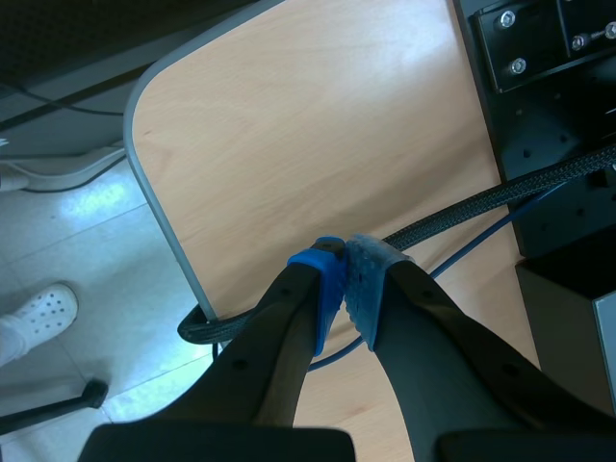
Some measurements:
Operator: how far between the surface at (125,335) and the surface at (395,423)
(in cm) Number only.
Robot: 94.2
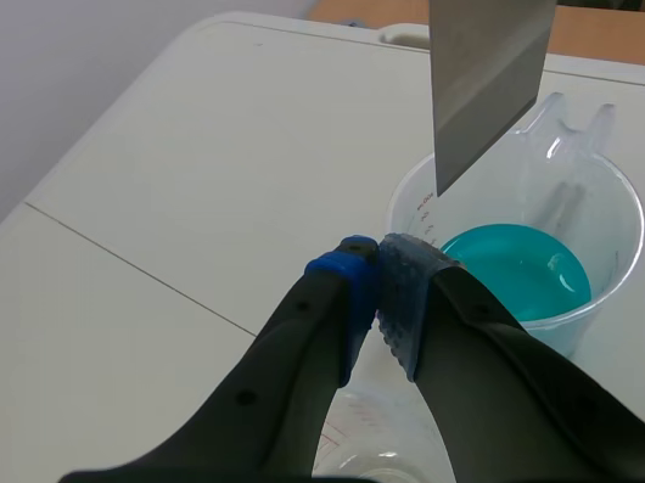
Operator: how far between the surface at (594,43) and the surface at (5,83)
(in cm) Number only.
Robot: 74.1
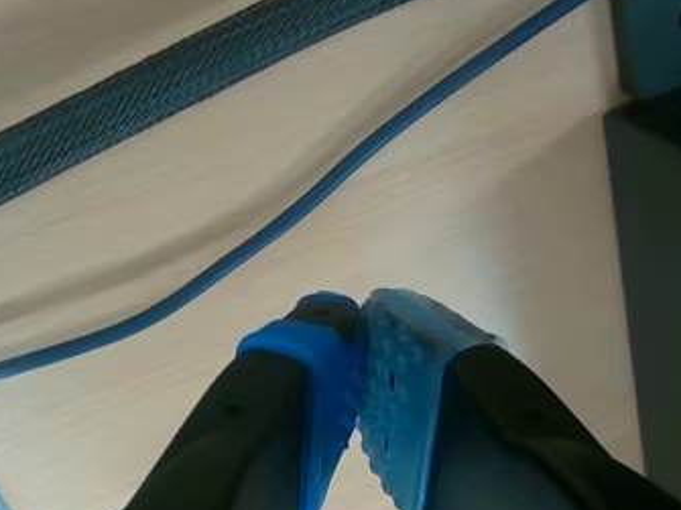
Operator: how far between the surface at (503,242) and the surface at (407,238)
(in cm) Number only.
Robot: 3.4
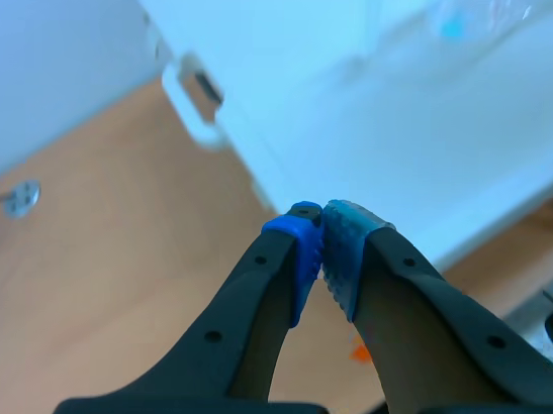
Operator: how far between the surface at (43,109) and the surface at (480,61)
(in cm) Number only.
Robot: 74.6
